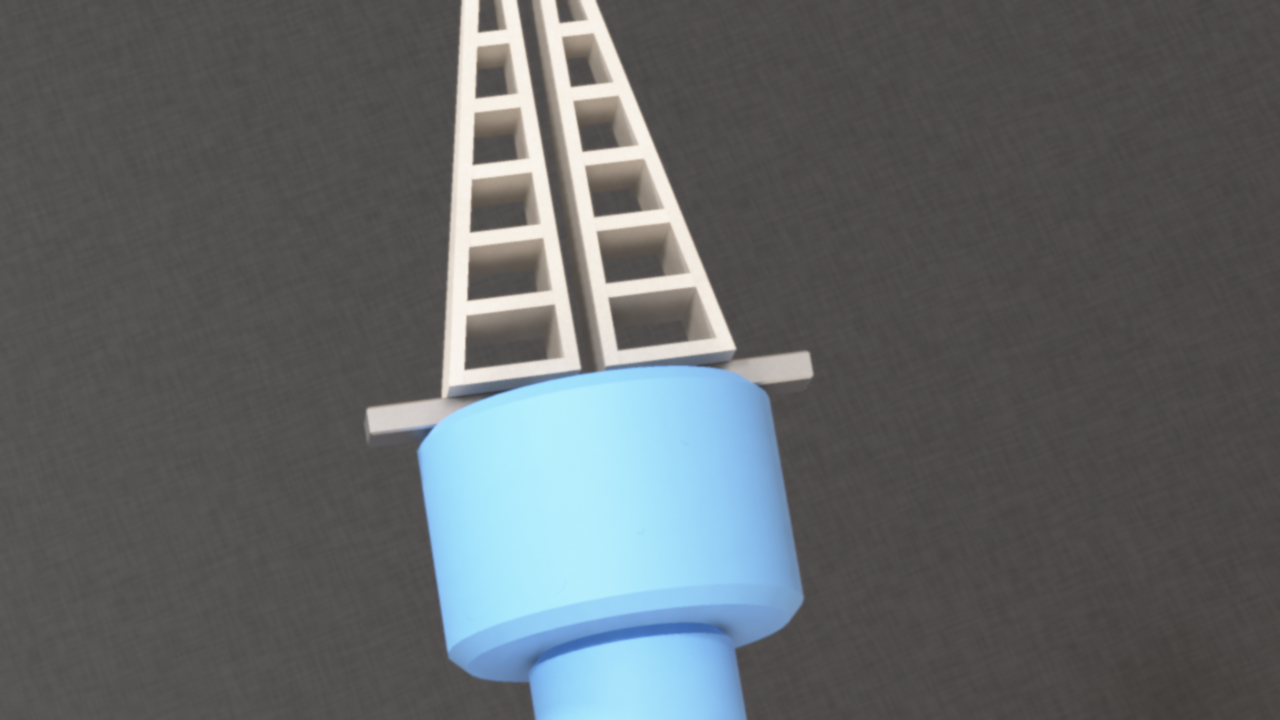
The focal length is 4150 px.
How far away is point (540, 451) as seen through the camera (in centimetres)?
84.2

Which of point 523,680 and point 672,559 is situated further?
point 523,680

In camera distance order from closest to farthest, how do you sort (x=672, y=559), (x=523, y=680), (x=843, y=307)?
(x=672, y=559) → (x=523, y=680) → (x=843, y=307)

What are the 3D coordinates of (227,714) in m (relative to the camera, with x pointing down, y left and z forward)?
(0.149, 0.174, 1.747)

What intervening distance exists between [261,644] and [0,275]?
8.33 inches

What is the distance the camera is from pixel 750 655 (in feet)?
5.756

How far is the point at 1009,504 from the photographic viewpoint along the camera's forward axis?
1.781 m

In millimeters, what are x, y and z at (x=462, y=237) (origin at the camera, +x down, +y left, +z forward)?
(-26, 37, 875)

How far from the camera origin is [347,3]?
1884 millimetres

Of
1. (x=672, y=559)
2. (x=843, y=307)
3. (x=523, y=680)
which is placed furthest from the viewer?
(x=843, y=307)

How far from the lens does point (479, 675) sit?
87.6cm

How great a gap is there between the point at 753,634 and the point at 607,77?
124mm

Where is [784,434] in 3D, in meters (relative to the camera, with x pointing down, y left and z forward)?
(0.032, -0.063, 1.795)

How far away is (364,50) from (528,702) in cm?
32.0

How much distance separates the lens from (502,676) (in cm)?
88.2

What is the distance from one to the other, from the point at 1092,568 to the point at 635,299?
91.6cm

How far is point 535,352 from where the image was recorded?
1.812m

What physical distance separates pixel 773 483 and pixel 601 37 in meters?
0.107

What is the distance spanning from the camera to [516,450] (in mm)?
844

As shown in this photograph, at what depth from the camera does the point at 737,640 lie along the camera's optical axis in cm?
88.5

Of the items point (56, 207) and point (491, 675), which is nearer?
point (491, 675)

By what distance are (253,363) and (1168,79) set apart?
429mm
